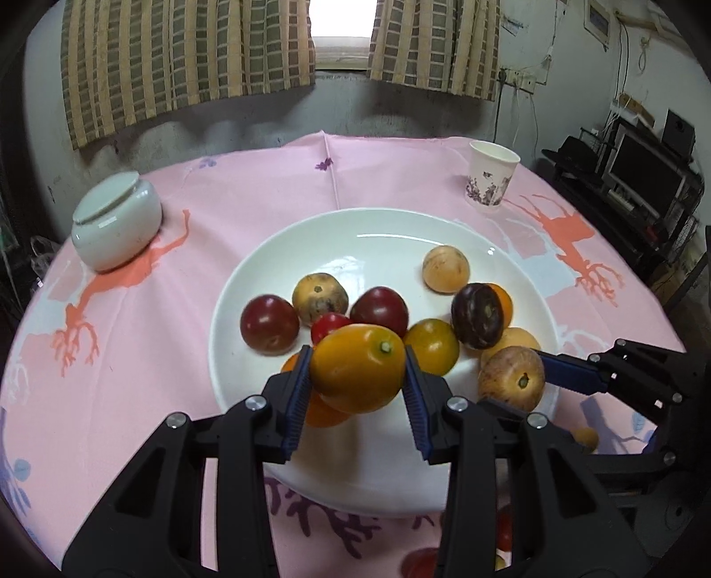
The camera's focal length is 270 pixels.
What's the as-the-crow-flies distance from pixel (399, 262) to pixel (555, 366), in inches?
6.3 inches
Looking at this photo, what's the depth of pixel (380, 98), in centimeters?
76.8 centimeters
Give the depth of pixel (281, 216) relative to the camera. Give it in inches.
11.4 inches
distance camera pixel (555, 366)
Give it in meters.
0.112 meters
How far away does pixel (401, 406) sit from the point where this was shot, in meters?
0.158 meters
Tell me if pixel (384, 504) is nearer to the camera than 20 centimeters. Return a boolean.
true
